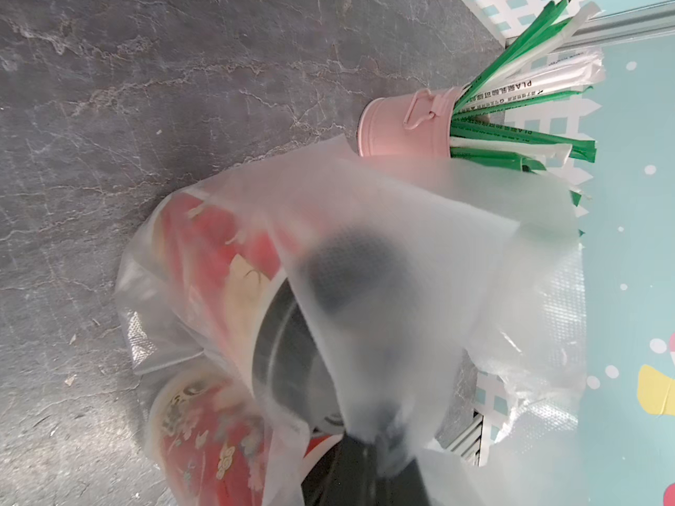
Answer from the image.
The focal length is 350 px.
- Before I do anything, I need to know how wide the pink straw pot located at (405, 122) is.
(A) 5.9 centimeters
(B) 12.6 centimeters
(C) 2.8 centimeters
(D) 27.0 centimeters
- A
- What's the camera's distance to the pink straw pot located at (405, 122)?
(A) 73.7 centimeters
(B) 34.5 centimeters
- B
